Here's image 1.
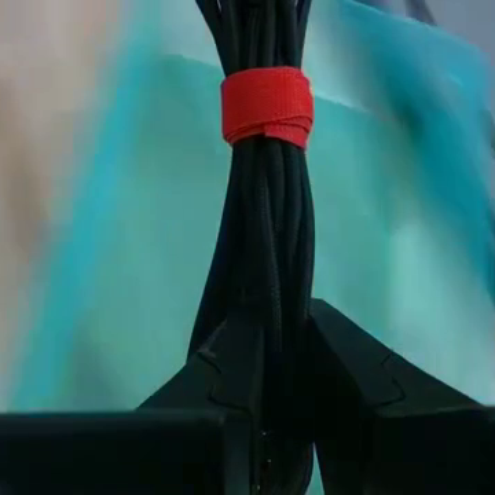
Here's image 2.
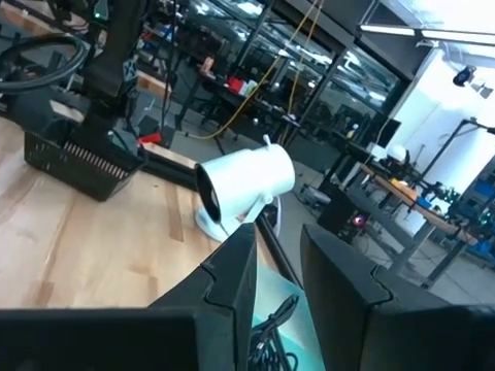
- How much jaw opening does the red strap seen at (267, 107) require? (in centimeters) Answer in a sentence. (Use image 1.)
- Measured across, the red strap seen at (267, 107) comes to 2.0 centimeters.
